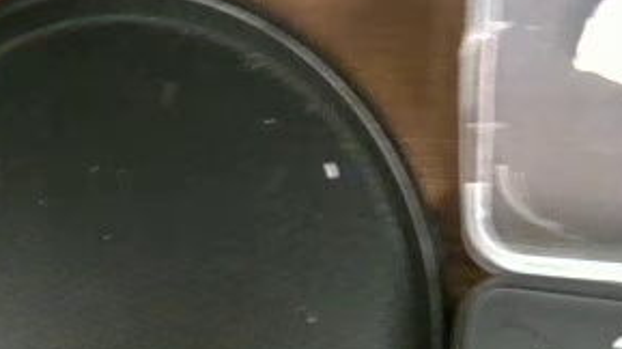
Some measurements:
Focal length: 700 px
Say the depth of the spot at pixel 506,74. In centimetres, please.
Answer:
~35.5 cm.
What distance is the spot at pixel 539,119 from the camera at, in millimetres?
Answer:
~351 mm.
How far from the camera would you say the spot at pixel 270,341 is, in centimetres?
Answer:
~35.5 cm.
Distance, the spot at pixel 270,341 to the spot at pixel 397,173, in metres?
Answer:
~0.105 m.
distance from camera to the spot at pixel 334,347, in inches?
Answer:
~13.8 in.
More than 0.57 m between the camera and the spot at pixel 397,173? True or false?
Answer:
False.
